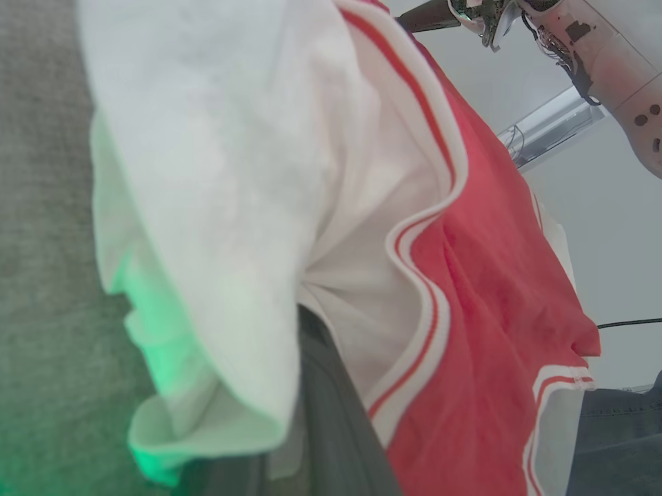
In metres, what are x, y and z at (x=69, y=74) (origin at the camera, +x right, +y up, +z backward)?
(-0.054, 0.036, -0.062)

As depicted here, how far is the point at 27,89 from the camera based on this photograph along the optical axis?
2.20 inches

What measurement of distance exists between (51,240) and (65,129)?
0.91 inches

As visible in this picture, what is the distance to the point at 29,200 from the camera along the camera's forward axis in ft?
0.179

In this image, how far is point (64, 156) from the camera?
2.37 inches

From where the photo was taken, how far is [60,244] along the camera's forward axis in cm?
5.7

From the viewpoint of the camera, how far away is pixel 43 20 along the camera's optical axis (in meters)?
0.058

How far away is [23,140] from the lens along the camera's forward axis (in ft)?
0.180

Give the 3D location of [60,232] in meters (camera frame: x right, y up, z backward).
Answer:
(-0.051, 0.003, -0.058)

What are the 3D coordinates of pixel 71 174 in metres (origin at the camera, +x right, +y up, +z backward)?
(-0.052, 0.015, -0.061)

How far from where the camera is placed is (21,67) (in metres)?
0.055

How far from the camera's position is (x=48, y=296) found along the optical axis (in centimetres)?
5.4

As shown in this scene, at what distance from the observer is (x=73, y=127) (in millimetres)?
62

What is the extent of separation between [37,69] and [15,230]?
33 mm
